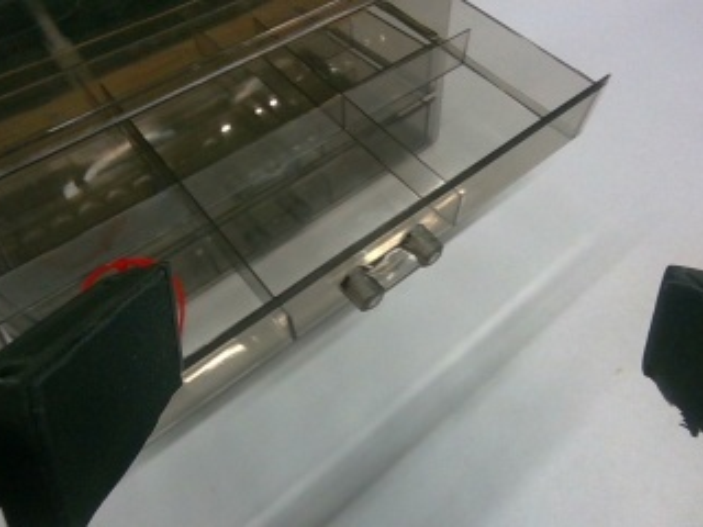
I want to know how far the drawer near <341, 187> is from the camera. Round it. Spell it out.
ten inches
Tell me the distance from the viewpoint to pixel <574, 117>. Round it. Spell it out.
seven inches
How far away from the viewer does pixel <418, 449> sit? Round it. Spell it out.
eight inches
